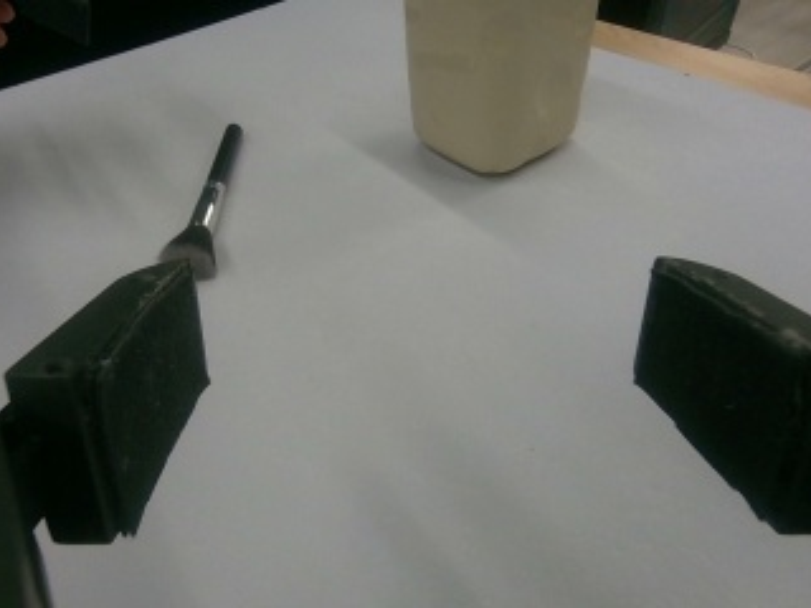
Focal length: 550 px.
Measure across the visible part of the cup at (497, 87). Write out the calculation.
True size ≈ 9.4 cm
Opposite edges: (411, 87), (581, 87)
Size in pixels = 581 − 411 = 170 px
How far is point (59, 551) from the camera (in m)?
0.188
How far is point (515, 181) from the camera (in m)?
0.316
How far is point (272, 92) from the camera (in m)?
0.435
